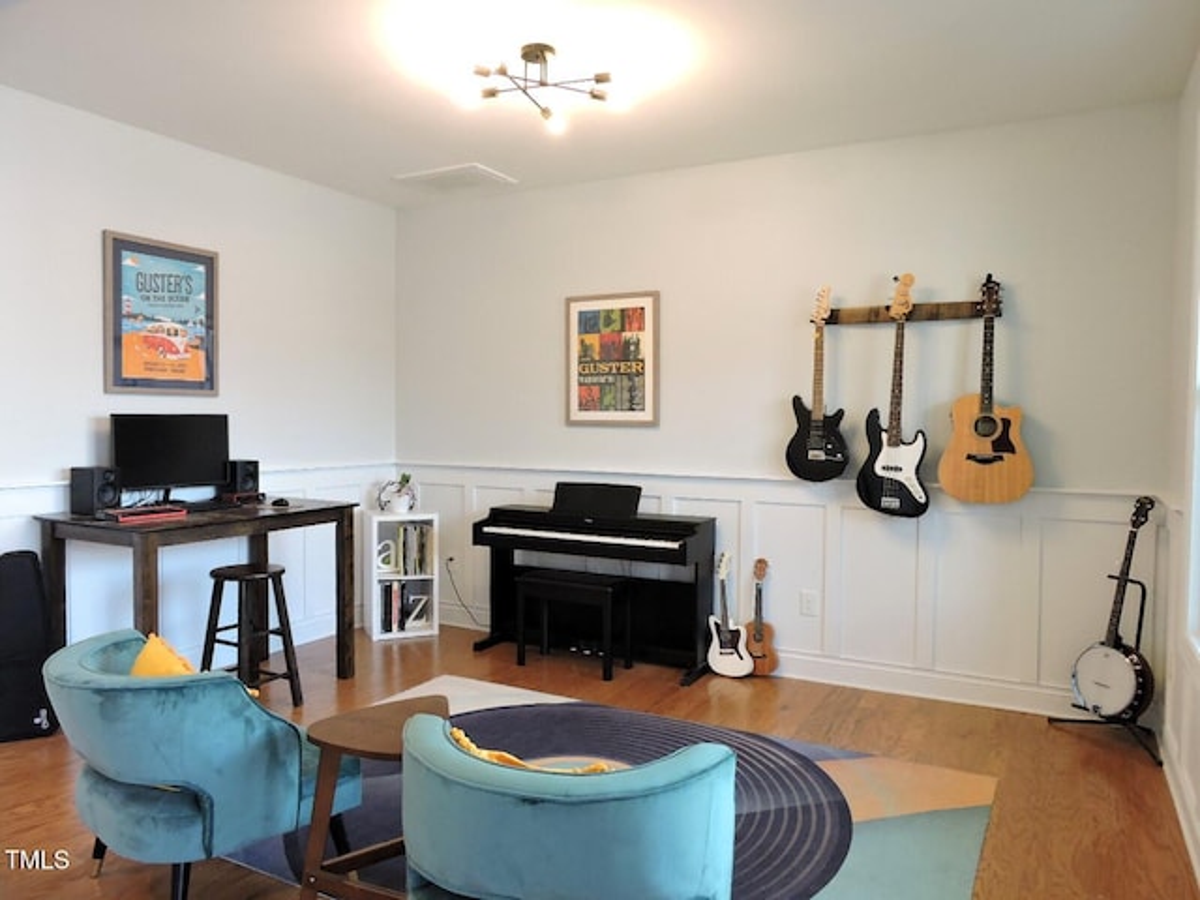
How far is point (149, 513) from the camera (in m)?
3.64
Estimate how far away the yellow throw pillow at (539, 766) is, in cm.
168.1
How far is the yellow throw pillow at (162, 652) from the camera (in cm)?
217.7
